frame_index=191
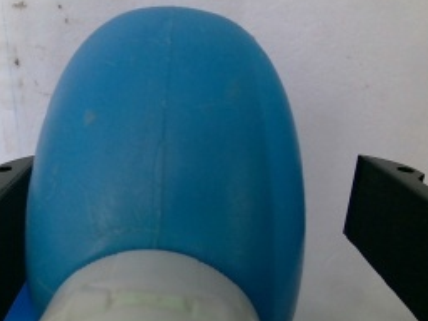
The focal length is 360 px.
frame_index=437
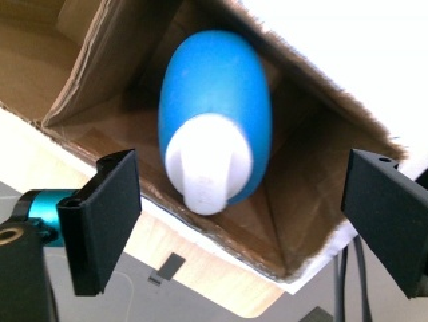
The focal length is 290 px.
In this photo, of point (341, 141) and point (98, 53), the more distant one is point (341, 141).
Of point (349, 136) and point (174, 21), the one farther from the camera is point (174, 21).
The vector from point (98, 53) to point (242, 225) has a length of 0.13 m.
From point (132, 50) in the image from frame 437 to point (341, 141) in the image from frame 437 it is 0.16 m.
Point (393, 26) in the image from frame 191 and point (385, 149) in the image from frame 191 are 0.07 m apart.
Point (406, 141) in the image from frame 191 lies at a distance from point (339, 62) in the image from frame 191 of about 0.06 m.
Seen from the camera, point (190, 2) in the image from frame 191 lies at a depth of 0.20 m.
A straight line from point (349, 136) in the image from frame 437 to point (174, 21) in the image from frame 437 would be 0.19 m long.
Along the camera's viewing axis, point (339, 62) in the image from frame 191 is 0.22 m out.
